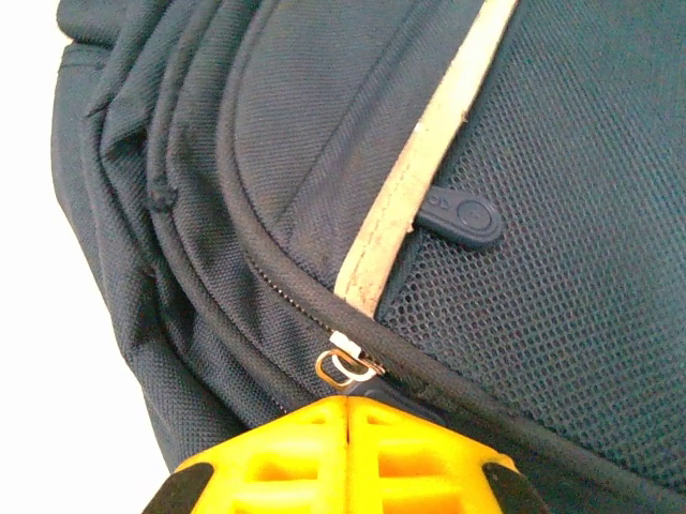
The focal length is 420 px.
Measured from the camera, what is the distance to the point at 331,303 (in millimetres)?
87

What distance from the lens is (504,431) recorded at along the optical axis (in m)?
0.084

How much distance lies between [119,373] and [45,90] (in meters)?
0.106

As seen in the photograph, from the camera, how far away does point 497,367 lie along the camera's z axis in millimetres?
86

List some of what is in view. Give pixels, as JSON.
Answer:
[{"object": "metal slider ring", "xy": [345, 367]}]

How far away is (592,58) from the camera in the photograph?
107 millimetres

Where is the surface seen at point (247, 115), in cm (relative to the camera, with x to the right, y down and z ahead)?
(-2.4, -3.6, 10.4)

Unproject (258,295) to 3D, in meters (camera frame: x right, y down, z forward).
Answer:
(-0.020, 0.008, 0.100)

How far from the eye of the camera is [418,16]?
107 millimetres

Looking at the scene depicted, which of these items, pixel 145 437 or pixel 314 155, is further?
pixel 145 437

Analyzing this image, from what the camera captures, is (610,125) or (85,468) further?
(85,468)

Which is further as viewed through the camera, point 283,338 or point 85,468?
point 85,468

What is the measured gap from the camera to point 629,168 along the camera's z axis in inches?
3.93

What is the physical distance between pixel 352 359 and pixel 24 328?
0.110 m

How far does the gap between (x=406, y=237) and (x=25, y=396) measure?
0.125 m

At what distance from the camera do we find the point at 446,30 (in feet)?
0.341

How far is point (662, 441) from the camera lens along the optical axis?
0.084m

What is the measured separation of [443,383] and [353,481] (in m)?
0.030
